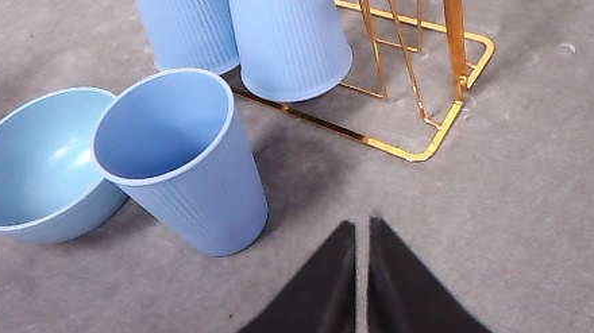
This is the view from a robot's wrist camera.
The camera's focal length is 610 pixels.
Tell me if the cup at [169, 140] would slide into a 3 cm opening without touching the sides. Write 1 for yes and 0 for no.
0
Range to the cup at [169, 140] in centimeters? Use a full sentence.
The picture puts the cup at [169, 140] at a depth of 38.4 cm.
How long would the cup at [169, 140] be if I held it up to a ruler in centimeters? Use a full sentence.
Measured end to end, the cup at [169, 140] is approximately 11.4 cm.
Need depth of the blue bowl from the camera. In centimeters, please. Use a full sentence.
The estimated depth of the blue bowl from the camera is 44.9 cm.
